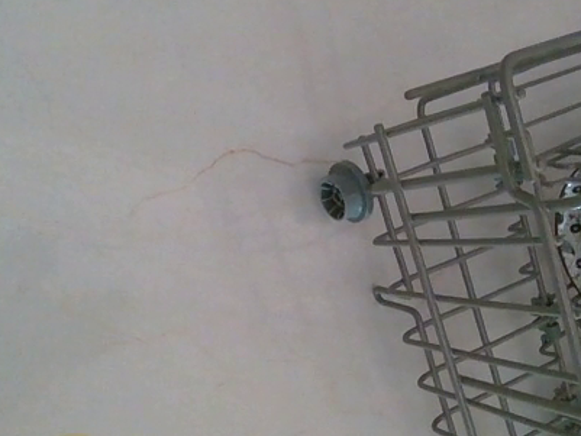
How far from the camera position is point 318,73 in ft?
1.135

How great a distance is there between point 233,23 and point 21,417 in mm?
229

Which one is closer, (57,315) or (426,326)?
(57,315)

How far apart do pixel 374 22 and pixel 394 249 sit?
144mm

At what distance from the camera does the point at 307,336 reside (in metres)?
0.333

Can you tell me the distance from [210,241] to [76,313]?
2.99 inches

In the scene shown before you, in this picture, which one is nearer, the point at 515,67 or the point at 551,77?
the point at 515,67

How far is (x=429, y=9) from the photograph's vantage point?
0.383 m

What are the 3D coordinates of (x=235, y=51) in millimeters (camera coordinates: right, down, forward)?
(-30, -92, 325)

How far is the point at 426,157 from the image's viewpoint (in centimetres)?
37.1

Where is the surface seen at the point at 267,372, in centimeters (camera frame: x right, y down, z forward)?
(-1.3, 8.8, 32.1)

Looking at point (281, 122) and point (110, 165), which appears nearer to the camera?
point (110, 165)

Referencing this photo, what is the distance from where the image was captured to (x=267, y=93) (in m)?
0.331

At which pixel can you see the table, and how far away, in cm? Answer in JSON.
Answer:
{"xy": [167, 123], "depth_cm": 30.8}

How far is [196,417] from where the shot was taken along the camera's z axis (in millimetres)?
304

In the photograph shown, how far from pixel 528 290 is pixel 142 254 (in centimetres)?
25.7

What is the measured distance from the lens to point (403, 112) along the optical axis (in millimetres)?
369

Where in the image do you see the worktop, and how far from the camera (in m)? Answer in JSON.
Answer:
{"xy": [94, 123], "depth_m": 0.294}

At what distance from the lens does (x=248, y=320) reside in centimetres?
31.9
